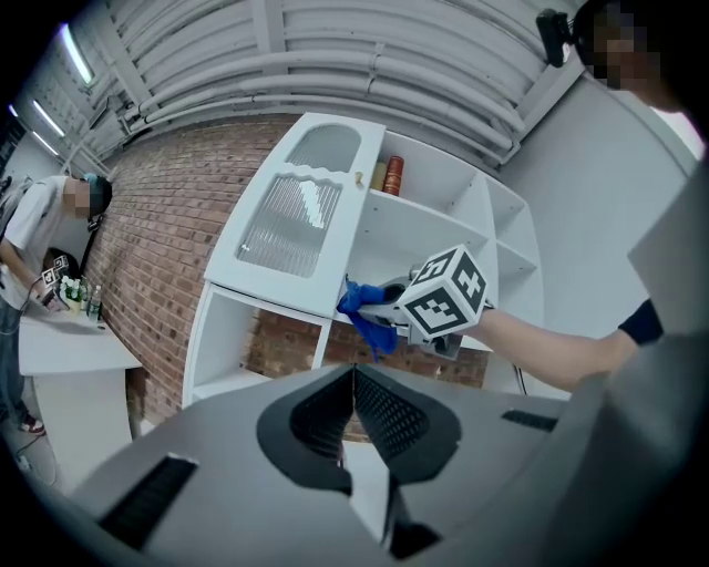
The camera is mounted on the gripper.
whats closer to the camera the point at [270, 312] or the point at [317, 270]
A: the point at [317, 270]
B: the point at [270, 312]
=> A
How far away does the point at [421, 338] sit from the point where this was shot?
A: 21 centimeters
B: 10 centimeters
C: 42 centimeters
D: 86 centimeters
=> A
From the camera's point of view, which is nearer: the point at [225, 235] or the point at [315, 350]?
A: the point at [225, 235]
B: the point at [315, 350]
=> A
Let me know the depth of the point at [486, 164].
A: 149 centimeters
B: 100 centimeters
=> B
How far is the point at [315, 350] from the point at [270, 312]?
A: 42 centimeters
B: 22 centimeters
=> B
So how far away from us is the point at [254, 244] in this picture?
A: 33 centimeters
B: 70 centimeters
C: 318 centimeters
D: 149 centimeters
=> A
